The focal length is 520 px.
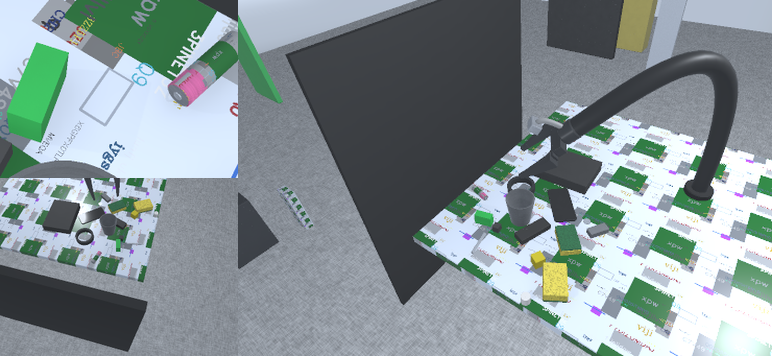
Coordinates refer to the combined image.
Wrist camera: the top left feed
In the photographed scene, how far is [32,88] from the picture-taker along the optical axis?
1.114ft

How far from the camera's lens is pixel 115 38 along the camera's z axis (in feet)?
1.338

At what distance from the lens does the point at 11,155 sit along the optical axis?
1.167 ft

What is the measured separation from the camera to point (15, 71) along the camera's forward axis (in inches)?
15.12

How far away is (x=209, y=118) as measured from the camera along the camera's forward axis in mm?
390

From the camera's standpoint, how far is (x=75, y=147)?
0.366 metres

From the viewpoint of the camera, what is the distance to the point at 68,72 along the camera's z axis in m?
0.390

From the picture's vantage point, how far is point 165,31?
41.7cm
